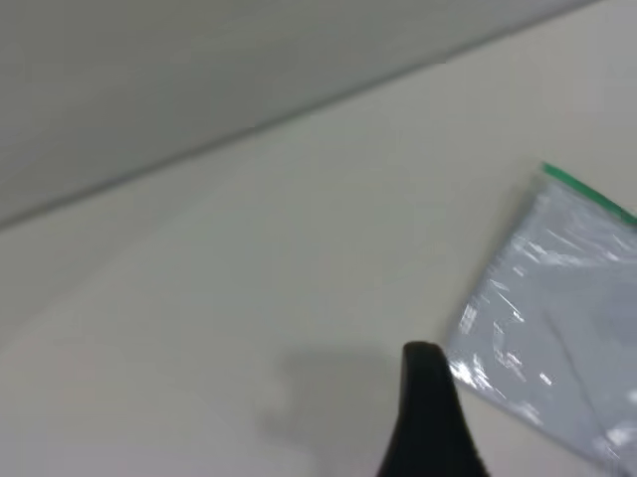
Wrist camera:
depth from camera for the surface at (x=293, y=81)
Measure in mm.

Around 628 millimetres.

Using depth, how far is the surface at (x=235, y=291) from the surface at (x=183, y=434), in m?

The distance is about 0.148 metres.

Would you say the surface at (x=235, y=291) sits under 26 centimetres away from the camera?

nope

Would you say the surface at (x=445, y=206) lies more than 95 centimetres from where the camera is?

nope

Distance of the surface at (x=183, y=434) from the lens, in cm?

Roughly 59.9 centimetres from the viewpoint.

